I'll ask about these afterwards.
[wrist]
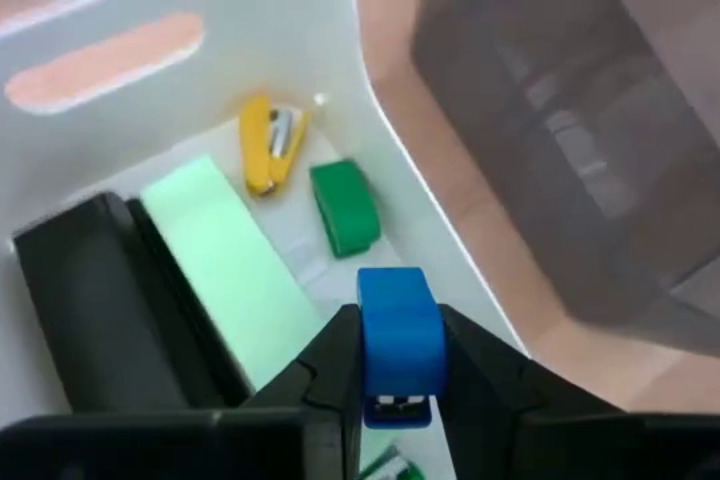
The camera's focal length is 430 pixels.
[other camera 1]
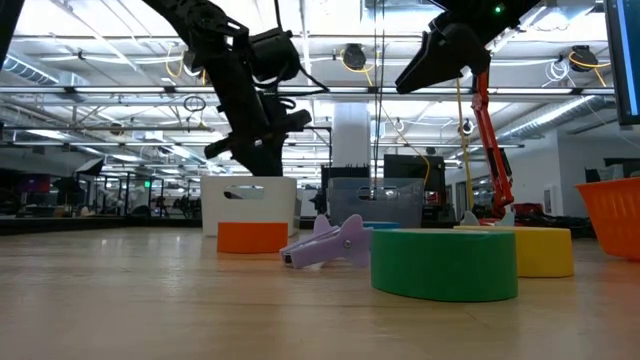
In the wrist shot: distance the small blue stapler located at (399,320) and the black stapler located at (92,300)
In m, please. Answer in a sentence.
The Euclidean distance from the small blue stapler located at (399,320) to the black stapler located at (92,300) measures 0.088 m.

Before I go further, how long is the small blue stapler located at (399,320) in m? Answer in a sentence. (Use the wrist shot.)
The real-world length of the small blue stapler located at (399,320) comes to approximately 0.036 m.

